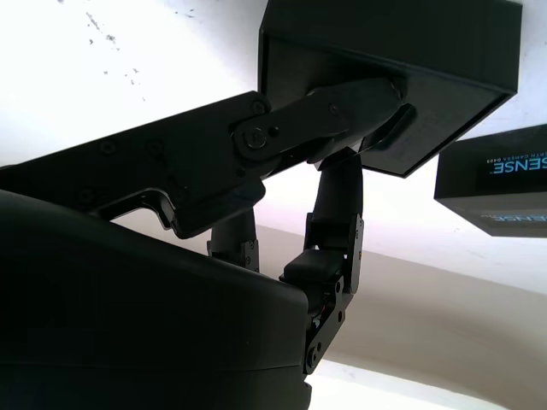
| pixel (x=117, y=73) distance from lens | 22.5cm. |
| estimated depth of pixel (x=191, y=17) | 16.1cm. |
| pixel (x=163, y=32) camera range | 17.5cm. |
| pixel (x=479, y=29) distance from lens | 11.6cm. |
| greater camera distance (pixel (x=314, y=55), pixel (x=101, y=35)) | Pixel (x=101, y=35). |
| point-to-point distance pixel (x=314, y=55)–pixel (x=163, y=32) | 10.1cm. |
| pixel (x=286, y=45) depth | 11.4cm. |
